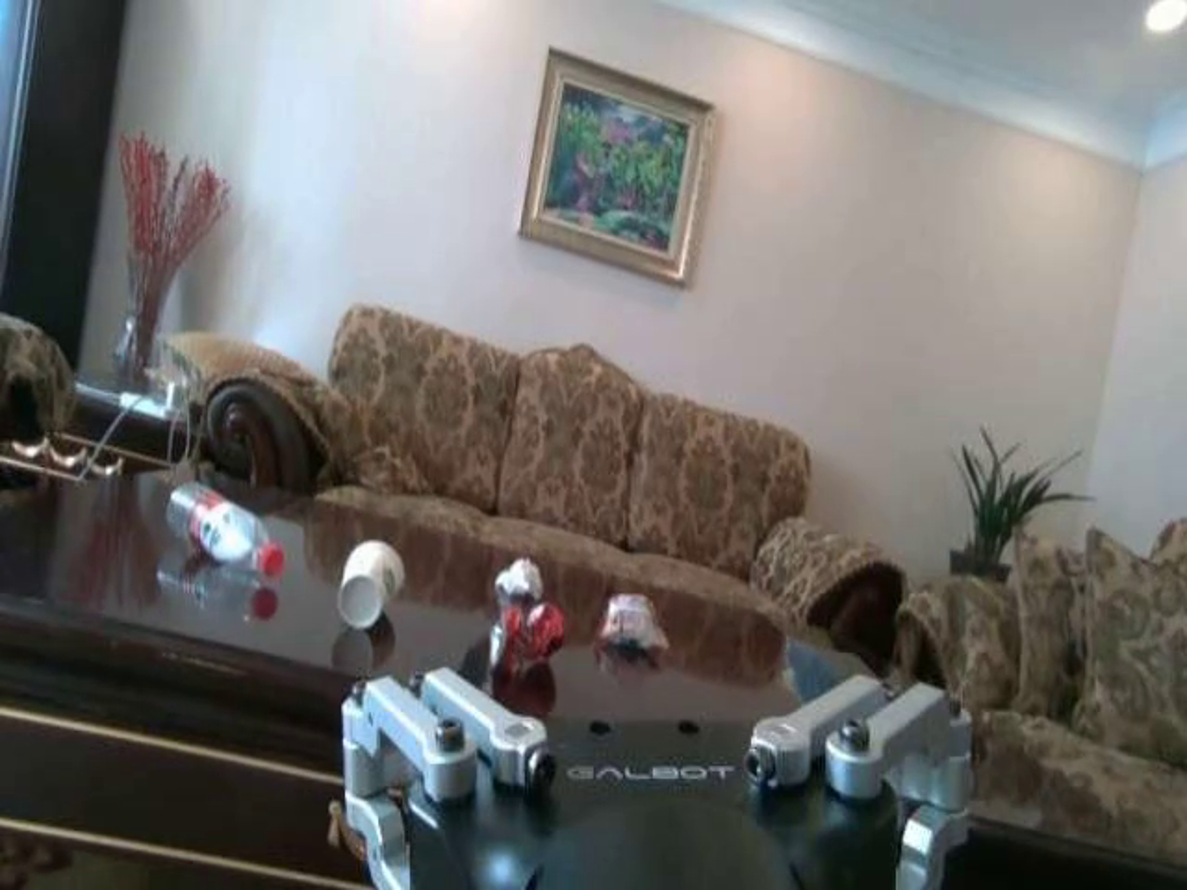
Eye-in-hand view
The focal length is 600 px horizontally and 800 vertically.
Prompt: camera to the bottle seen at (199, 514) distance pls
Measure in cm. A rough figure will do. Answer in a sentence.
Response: In camera coordinates, the bottle seen at (199, 514) has a depth of 92 cm.

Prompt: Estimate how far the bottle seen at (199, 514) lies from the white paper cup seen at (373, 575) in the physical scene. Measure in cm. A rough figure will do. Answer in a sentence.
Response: The actual distance between the white paper cup seen at (373, 575) and the bottle seen at (199, 514) is close to 33 cm.

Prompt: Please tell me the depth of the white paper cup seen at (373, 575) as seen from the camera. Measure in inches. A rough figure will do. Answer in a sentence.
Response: The z-distance from the camera to the white paper cup seen at (373, 575) is 32 in.

